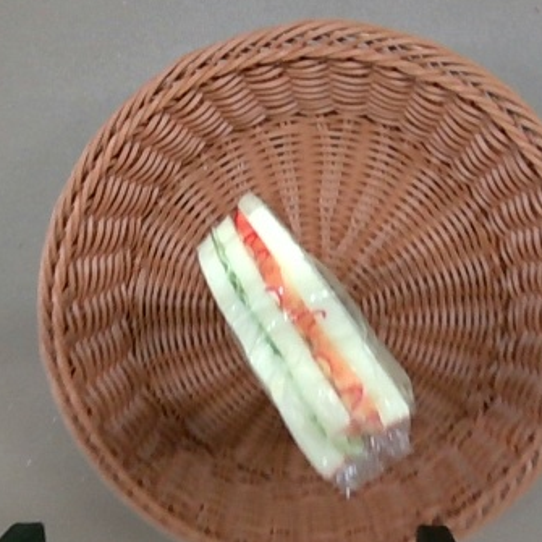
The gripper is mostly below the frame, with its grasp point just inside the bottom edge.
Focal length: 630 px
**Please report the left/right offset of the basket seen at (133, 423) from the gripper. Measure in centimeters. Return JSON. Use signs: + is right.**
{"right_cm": -7.3}

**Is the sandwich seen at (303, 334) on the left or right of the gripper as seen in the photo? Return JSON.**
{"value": "right"}

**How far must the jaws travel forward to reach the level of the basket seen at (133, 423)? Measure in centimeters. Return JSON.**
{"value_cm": 19.8}

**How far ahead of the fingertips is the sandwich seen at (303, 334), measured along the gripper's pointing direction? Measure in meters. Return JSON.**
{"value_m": 0.127}

